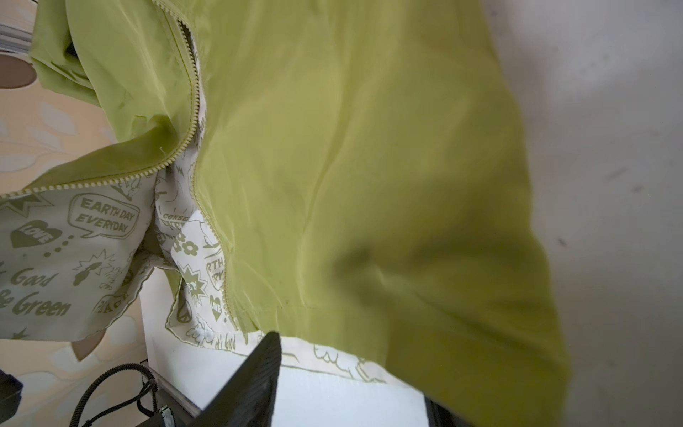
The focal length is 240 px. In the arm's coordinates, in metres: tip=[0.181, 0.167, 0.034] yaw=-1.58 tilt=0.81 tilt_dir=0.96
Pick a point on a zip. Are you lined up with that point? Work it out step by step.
Zip: pixel (194, 111)
Spot straight below the gripper: (375, 324)
Gap right in the image ≈ -0.215 m
Gap up in the image ≈ 0.134 m
Image right, in the arm's axes = (cos(yaw), sin(yaw)) = (cos(-1.58), sin(-1.58)) = (-0.009, -1.000)
Image up, in the arm's axes = (-sin(yaw), cos(yaw)) = (1.000, -0.009)
Move = gap right · image right + gap up · image up = -0.215 · (-0.009, -1.000) + 0.134 · (1.000, -0.009) = (0.136, 0.214) m
Goal = tip + move = (0.181, 0.167) + (0.136, 0.214) = (0.317, 0.381) m
Distance to move = √(0.136² + 0.214²) = 0.254 m
Lined up (within 0.02 m)? 0.254 ≥ 0.02, so no
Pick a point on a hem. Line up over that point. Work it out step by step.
Hem: pixel (314, 314)
Spot straight below the gripper: (375, 324)
Gap right in the image ≈ -0.043 m
Gap up in the image ≈ -0.009 m (as if seen from straight overhead; perspective puts the point's pixel above the landing spot)
Image right, in the arm's axes = (cos(yaw), sin(yaw)) = (cos(-1.58), sin(-1.58)) = (-0.009, -1.000)
Image up, in the arm's axes = (-sin(yaw), cos(yaw)) = (1.000, -0.009)
Move = gap right · image right + gap up · image up = -0.043 · (-0.009, -1.000) + (-0.009) · (1.000, -0.009) = (-0.009, 0.043) m
Goal = tip + move = (0.181, 0.167) + (-0.009, 0.043) = (0.172, 0.210) m
Distance to move = √((-0.009)² + 0.043²) = 0.044 m
Lined up to begin with (within 0.02 m)? 0.044 ≥ 0.02, so no
